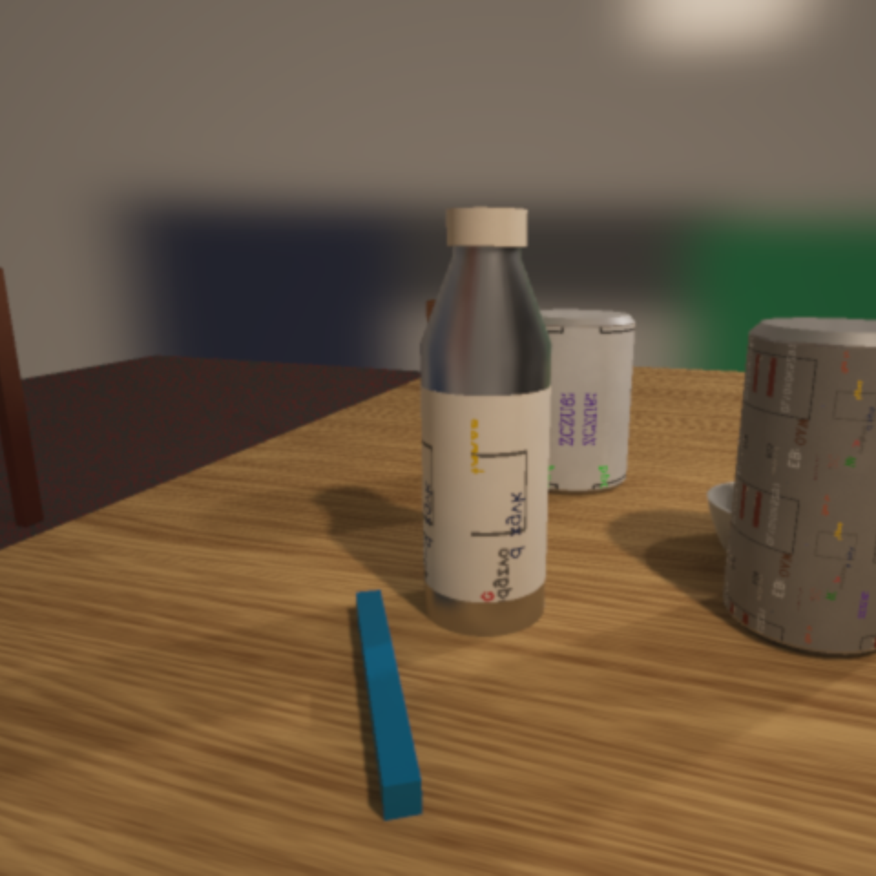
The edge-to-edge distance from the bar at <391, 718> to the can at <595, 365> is 7 in.
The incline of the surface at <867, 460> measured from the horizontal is 90°.
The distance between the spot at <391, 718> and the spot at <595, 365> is 10 in.
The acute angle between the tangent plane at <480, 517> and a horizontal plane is 90°.
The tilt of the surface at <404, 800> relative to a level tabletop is 90°.
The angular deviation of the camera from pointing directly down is 75°.
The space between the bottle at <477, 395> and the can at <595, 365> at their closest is 5 in.
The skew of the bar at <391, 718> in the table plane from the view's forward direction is 10°.
